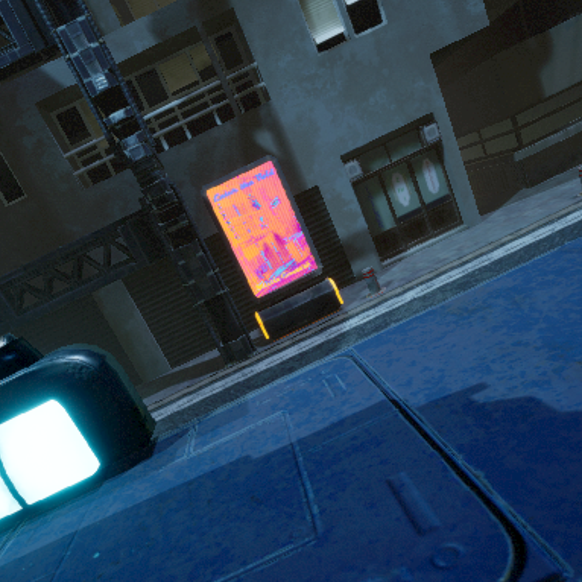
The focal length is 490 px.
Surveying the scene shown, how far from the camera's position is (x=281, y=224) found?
12.0 metres

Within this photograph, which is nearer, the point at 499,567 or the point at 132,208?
the point at 499,567

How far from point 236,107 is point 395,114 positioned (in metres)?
3.66

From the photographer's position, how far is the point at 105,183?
11.4m

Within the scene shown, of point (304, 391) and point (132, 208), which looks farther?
point (132, 208)

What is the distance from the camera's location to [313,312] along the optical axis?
1029 centimetres

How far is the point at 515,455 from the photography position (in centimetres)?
79

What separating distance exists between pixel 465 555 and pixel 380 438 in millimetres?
398

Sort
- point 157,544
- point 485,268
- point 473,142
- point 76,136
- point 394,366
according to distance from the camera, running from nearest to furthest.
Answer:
point 157,544 < point 394,366 < point 485,268 < point 76,136 < point 473,142

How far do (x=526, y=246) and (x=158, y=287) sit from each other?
802 centimetres

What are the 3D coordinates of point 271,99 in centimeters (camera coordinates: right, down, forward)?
(-44, -416, 1169)

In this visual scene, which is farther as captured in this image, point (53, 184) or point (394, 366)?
point (53, 184)

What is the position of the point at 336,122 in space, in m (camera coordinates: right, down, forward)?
(1.04, -3.73, 11.83)

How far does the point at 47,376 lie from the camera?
141cm

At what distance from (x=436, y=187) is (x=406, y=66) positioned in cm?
279

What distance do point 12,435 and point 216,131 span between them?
35.7ft

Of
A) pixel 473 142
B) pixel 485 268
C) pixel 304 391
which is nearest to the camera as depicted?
pixel 304 391

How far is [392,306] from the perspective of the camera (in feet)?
30.2

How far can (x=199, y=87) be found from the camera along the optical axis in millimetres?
12338

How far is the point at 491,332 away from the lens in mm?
1304

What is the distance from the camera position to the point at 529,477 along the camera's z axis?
2.38ft

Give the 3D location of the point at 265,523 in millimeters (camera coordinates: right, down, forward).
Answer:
(-51, 460, 899)

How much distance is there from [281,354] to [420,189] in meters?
5.99
